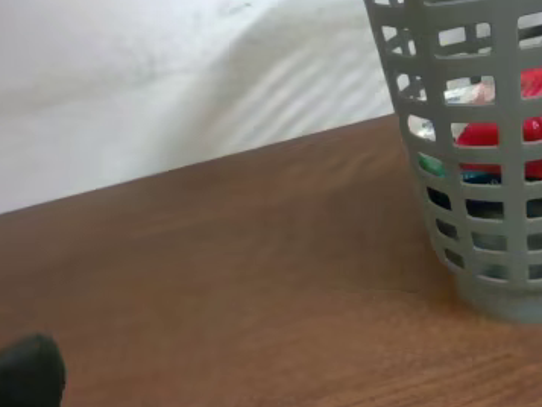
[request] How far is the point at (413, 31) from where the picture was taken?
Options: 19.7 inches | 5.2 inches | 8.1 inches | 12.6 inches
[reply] 8.1 inches
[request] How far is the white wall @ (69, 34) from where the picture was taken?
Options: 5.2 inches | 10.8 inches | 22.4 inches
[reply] 22.4 inches
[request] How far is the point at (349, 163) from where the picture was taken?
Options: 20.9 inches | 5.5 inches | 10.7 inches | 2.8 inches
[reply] 20.9 inches
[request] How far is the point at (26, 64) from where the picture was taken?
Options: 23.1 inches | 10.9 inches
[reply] 23.1 inches
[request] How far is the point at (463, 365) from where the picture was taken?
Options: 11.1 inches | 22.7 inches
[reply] 11.1 inches
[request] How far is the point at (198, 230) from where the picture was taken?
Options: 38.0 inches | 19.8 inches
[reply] 19.8 inches
